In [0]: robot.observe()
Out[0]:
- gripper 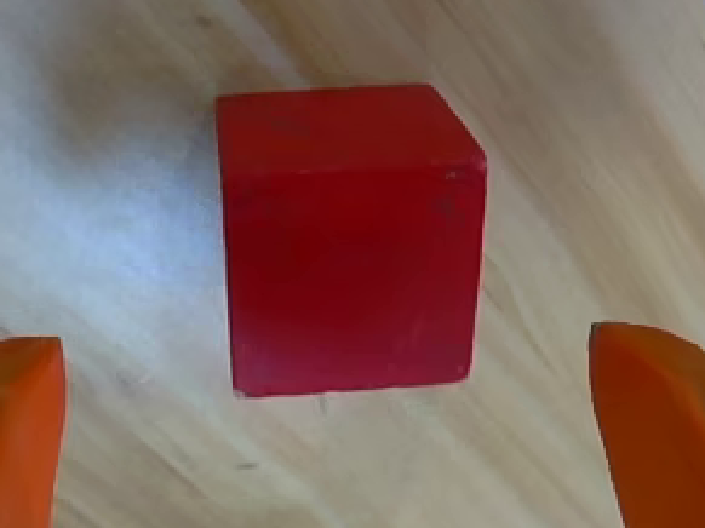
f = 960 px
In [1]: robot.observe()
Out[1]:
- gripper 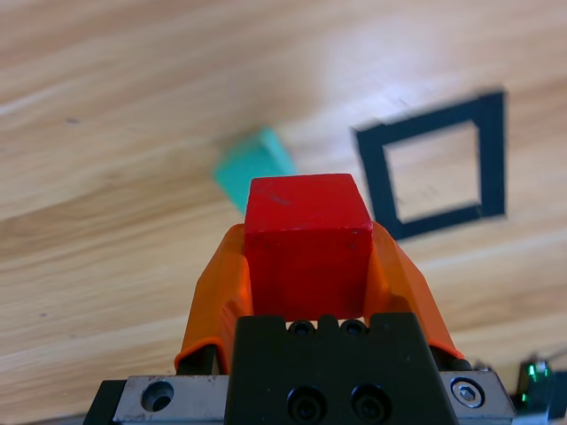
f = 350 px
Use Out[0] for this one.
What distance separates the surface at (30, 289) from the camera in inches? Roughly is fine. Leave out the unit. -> 7
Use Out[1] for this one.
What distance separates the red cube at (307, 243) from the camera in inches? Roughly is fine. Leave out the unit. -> 4
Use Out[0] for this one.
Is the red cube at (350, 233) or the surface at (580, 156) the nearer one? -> red cube at (350, 233)
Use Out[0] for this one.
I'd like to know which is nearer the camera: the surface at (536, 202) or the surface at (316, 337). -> surface at (316, 337)
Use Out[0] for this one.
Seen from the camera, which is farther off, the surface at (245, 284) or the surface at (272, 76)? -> surface at (272, 76)
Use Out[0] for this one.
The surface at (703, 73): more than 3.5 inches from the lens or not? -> Yep
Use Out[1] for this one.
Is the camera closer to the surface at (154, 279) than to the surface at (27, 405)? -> Yep
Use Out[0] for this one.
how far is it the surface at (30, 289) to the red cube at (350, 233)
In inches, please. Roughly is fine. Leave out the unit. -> 3
